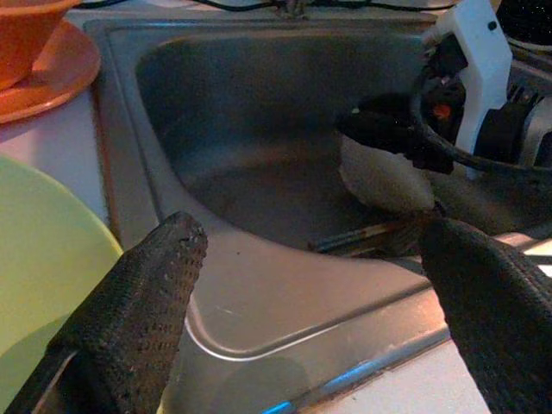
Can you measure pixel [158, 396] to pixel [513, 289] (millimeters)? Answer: 73 mm
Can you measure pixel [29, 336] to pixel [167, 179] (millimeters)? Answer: 102 mm
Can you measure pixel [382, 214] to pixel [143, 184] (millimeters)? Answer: 316 mm
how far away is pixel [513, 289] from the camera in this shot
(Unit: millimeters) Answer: 67 mm
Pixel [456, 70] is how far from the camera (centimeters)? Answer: 21.1 cm
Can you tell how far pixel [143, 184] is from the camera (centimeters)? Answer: 19.2 cm
